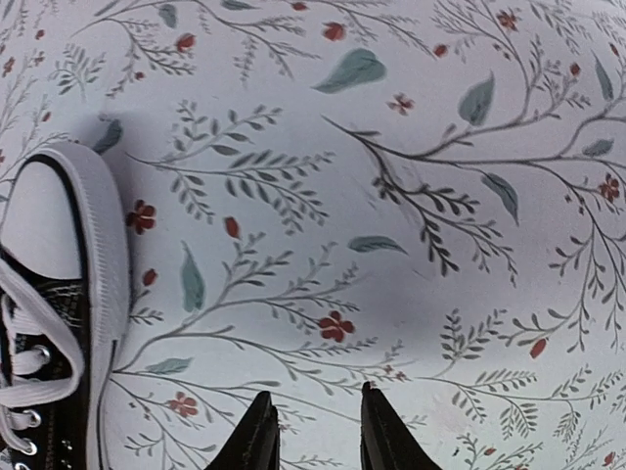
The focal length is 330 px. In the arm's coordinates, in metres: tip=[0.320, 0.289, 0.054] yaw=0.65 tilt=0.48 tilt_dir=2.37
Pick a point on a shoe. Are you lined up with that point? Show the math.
Shoe: at (64, 249)
Spot straight below the gripper: (326, 356)
Offset right in the picture ≈ -0.107 m
Offset up in the picture ≈ 0.049 m
Picture right, in the arm's axes = (cos(yaw), sin(yaw)) = (cos(0.65), sin(0.65)) = (0.796, 0.605)
Picture up, in the arm's axes = (-sin(yaw), cos(yaw)) = (-0.605, 0.796)
Move = offset right × picture right + offset up × picture up = -0.107 × (0.796, 0.605) + 0.049 × (-0.605, 0.796) = (-0.115, -0.026) m
Goal = tip + move = (0.320, 0.289) + (-0.115, -0.026) = (0.205, 0.263) m
Length of the move = √((-0.115)² + (-0.026)²) = 0.118 m
Lined up (within 0.02 m)? 0.118 ≥ 0.02, so no
